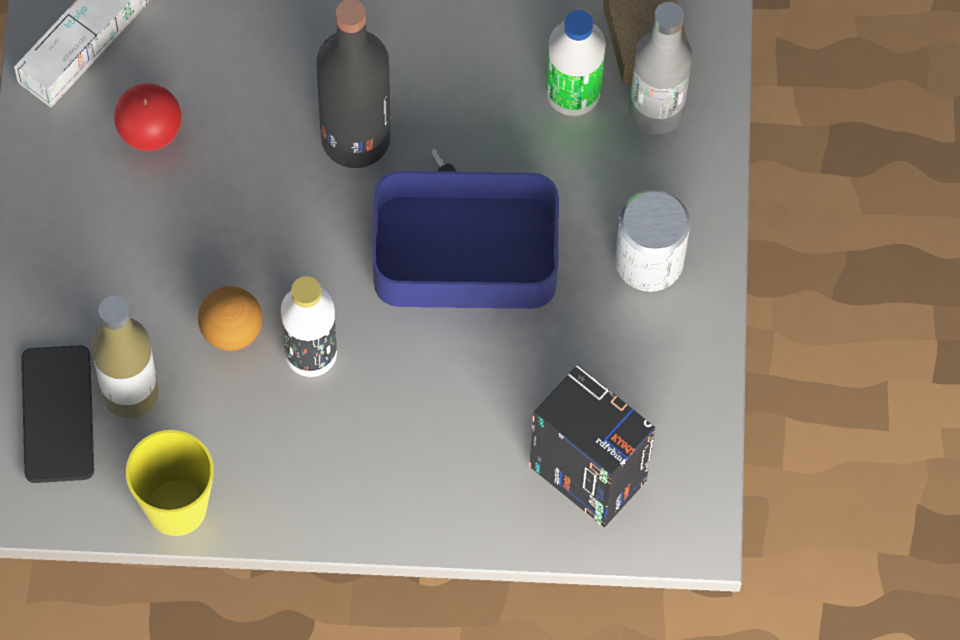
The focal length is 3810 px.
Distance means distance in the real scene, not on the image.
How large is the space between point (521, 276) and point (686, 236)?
199 mm

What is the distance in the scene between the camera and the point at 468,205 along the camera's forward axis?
13.487ft

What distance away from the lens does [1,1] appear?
4.918 m

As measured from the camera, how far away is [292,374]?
13.250 feet

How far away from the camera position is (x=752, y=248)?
4.803m

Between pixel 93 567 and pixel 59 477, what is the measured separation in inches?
26.22

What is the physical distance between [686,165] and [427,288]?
0.330 metres

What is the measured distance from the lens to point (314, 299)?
3.883m

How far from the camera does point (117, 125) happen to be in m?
4.095

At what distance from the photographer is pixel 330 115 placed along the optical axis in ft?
13.202

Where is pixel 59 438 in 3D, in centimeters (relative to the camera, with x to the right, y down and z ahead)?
(-44.1, 12.4, 399.9)

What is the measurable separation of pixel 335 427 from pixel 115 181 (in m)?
0.371

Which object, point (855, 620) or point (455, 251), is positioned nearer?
point (455, 251)

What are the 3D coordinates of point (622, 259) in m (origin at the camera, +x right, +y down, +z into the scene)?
(0.151, -0.064, 4.038)

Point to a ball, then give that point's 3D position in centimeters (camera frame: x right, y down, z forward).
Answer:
(230, 318), at (-26.1, -0.2, 399.1)

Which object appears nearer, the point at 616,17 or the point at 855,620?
the point at 616,17

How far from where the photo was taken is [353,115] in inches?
157.61
